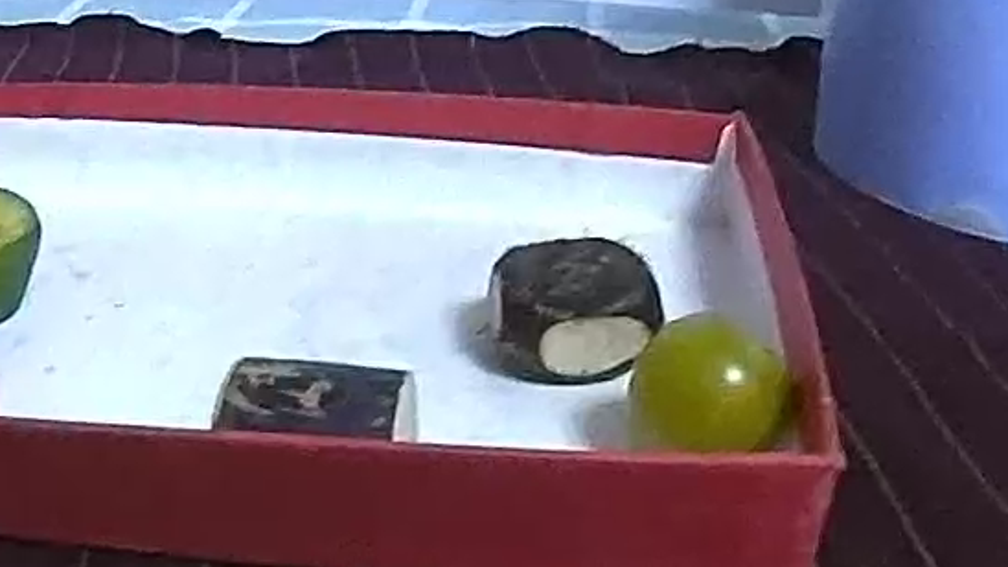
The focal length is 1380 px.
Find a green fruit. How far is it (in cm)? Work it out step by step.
Location: (710, 385)
Edge pixels: (631, 382), (790, 382)
Apparent size = 790 - 631 = 159 px
Real size: about 3.2 cm
Depth = focal length * real size / apparent size = 1380 * 3.2 / 159 = 27.8 cm
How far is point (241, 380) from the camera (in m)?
0.256
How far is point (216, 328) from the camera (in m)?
0.343
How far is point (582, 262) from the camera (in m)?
0.317
